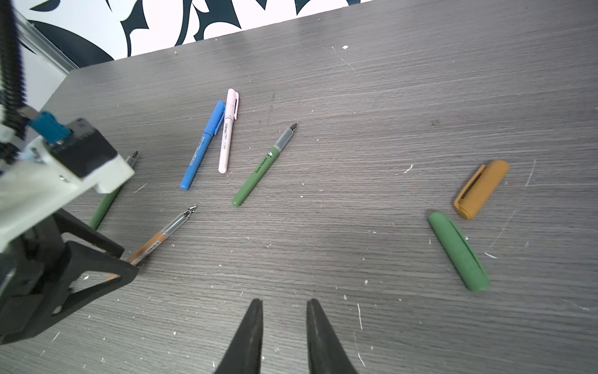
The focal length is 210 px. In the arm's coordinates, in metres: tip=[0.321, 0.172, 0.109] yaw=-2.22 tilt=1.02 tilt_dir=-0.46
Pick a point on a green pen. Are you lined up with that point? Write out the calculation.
Green pen: pixel (262, 167)
Where the gripper would land if lowered vertically: (323, 314)
Offset right in the image ≈ -0.059 m
Offset up in the image ≈ 0.141 m
Image right, in the arm's axes = (cos(yaw), sin(yaw)) = (cos(-2.22), sin(-2.22)) = (-0.605, -0.797)
Image up, in the arm's axes = (-sin(yaw), cos(yaw)) = (0.797, -0.605)
Move = offset right × image right + offset up × image up = -0.059 × (-0.605, -0.797) + 0.141 × (0.797, -0.605) = (0.148, -0.038) m
New position = tip + move = (0.321, 0.172) + (0.148, -0.038) = (0.469, 0.134) m
Distance to move = √(0.148² + (-0.038)²) = 0.153 m
Lined up (within 0.02 m)? 0.153 ≥ 0.02, so no
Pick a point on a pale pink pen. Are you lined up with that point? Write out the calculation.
Pale pink pen: pixel (227, 131)
Where the gripper would land if lowered vertically: (323, 314)
Offset right in the image ≈ -0.114 m
Offset up in the image ≈ 0.207 m
Image right, in the arm's axes = (cos(yaw), sin(yaw)) = (cos(-2.22), sin(-2.22)) = (-0.605, -0.797)
Image up, in the arm's axes = (-sin(yaw), cos(yaw)) = (0.797, -0.605)
Move = offset right × image right + offset up × image up = -0.114 × (-0.605, -0.797) + 0.207 × (0.797, -0.605) = (0.234, -0.034) m
New position = tip + move = (0.321, 0.172) + (0.234, -0.034) = (0.555, 0.138) m
Distance to move = √(0.234² + (-0.034)²) = 0.236 m
Lined up (within 0.02 m)? 0.236 ≥ 0.02, so no
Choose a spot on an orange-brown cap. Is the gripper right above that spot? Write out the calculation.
Orange-brown cap: pixel (482, 189)
Where the gripper would land if lowered vertically: (323, 314)
Offset right in the image ≈ 0.142 m
Offset up in the image ≈ 0.085 m
Image right, in the arm's axes = (cos(yaw), sin(yaw)) = (cos(-2.22), sin(-2.22)) = (-0.605, -0.797)
Image up, in the arm's axes = (-sin(yaw), cos(yaw)) = (0.797, -0.605)
Move = offset right × image right + offset up × image up = 0.142 × (-0.605, -0.797) + 0.085 × (0.797, -0.605) = (-0.018, -0.165) m
New position = tip + move = (0.321, 0.172) + (-0.018, -0.165) = (0.303, 0.007) m
Distance to move = √((-0.018)² + (-0.165)²) = 0.166 m
Lined up (within 0.02 m)? 0.166 ≥ 0.02, so no
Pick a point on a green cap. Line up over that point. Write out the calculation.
Green cap: pixel (460, 251)
Where the gripper would land if lowered vertically: (323, 314)
Offset right in the image ≈ 0.110 m
Offset up in the image ≈ 0.039 m
Image right, in the arm's axes = (cos(yaw), sin(yaw)) = (cos(-2.22), sin(-2.22)) = (-0.605, -0.797)
Image up, in the arm's axes = (-sin(yaw), cos(yaw)) = (0.797, -0.605)
Move = offset right × image right + offset up × image up = 0.110 × (-0.605, -0.797) + 0.039 × (0.797, -0.605) = (-0.035, -0.111) m
New position = tip + move = (0.321, 0.172) + (-0.035, -0.111) = (0.286, 0.061) m
Distance to move = √((-0.035)² + (-0.111)²) = 0.116 m
Lined up to begin with (within 0.02 m)? 0.116 ≥ 0.02, so no
